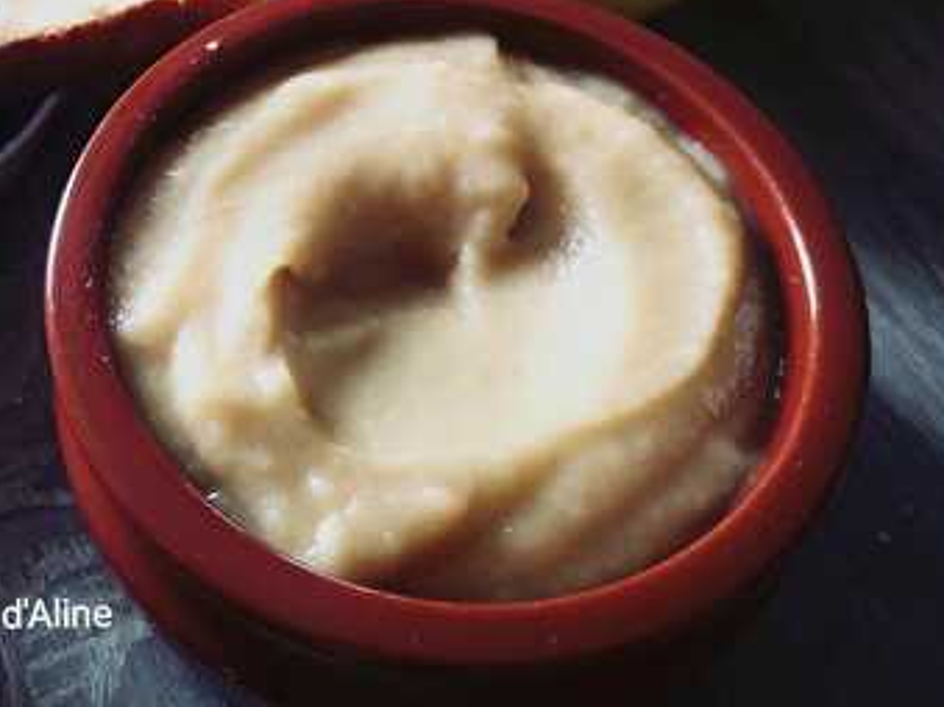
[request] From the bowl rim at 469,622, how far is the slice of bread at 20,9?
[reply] About 14.9 cm.
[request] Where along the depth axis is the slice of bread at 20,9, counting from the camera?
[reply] The camera is 35.9 cm from the slice of bread at 20,9.
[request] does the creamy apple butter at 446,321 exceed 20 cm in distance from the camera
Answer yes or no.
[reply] yes
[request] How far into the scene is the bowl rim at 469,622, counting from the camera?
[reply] Its depth is about 26.3 cm.
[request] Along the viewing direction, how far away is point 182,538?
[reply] 27.0 cm, roughly.
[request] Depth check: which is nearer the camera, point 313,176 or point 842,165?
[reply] Point 313,176 is closer to the camera.
